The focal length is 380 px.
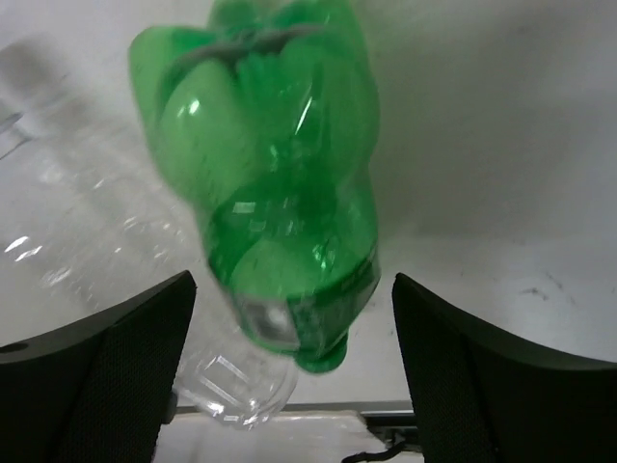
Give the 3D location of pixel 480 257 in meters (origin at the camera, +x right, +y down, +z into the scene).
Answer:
(0.078, 0.009, 0.171)

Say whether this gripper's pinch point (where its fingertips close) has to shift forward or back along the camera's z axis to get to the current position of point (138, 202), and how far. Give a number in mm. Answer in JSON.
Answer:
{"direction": "forward", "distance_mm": 29}

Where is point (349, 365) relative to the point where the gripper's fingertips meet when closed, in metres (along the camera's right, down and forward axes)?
(0.036, 0.078, 0.129)

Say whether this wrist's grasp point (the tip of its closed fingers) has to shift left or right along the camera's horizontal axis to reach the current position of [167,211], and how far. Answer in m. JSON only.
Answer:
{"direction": "left", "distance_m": 0.061}

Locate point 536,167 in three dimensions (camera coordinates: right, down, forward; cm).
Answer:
(8.1, -2.5, 13.2)

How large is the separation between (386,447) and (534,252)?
0.313 m

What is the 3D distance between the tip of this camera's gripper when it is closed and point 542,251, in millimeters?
109

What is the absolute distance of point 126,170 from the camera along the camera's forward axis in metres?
0.164

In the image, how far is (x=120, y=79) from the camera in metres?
0.131

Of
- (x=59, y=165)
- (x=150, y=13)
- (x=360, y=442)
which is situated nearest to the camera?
(x=150, y=13)

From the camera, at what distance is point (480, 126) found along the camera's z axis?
0.408 ft

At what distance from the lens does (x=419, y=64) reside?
11.2 centimetres

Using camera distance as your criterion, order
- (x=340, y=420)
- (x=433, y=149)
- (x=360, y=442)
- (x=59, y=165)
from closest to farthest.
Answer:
(x=433, y=149) → (x=59, y=165) → (x=340, y=420) → (x=360, y=442)

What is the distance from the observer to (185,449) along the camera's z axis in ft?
1.993

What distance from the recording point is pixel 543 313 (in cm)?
19.6

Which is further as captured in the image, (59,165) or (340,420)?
(340,420)

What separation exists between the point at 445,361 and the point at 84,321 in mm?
90

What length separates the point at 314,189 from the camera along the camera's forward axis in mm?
98

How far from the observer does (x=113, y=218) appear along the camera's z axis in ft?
0.625

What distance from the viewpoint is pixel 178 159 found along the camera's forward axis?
97 millimetres

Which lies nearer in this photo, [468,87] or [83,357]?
[83,357]

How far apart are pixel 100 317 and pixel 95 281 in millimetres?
168

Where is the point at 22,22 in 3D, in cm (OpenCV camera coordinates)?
(-9.3, -7.0, 12.1)

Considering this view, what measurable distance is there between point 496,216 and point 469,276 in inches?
1.62

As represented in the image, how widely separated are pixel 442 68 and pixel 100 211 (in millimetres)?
167

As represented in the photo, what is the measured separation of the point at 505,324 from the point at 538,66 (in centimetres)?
14.7

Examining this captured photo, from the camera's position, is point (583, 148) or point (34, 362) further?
point (583, 148)
